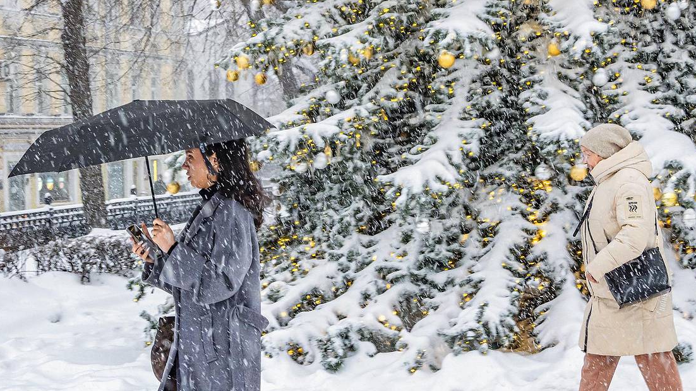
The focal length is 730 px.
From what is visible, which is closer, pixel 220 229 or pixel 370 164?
pixel 220 229

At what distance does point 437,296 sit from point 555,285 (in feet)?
3.47

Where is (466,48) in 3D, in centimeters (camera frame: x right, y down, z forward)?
(91, -113, 566)

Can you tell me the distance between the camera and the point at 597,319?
13.6ft

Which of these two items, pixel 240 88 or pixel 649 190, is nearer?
pixel 649 190

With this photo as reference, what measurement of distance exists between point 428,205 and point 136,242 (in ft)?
9.98

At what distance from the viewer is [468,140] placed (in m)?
6.22

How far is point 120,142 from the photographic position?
10.3 ft

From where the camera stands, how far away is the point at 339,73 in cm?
640

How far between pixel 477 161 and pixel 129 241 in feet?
21.8

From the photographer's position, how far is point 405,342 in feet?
20.3

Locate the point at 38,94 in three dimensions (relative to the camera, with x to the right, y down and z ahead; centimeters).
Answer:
(-796, -260, 1871)

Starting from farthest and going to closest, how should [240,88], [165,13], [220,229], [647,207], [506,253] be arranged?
1. [240,88]
2. [165,13]
3. [506,253]
4. [647,207]
5. [220,229]

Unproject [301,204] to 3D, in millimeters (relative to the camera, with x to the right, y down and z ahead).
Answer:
(-475, 87, 7452)

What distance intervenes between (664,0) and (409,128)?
2493 millimetres

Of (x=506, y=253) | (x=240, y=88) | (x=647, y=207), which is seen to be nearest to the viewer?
(x=647, y=207)

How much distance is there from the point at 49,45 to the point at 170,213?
966 cm

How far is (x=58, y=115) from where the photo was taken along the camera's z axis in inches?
1386

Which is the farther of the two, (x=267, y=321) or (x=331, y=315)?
(x=331, y=315)

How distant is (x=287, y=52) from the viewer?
21.9 feet

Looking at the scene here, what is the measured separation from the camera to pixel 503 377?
5.67 meters

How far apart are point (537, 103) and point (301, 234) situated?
105 inches

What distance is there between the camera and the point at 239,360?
2.99 metres
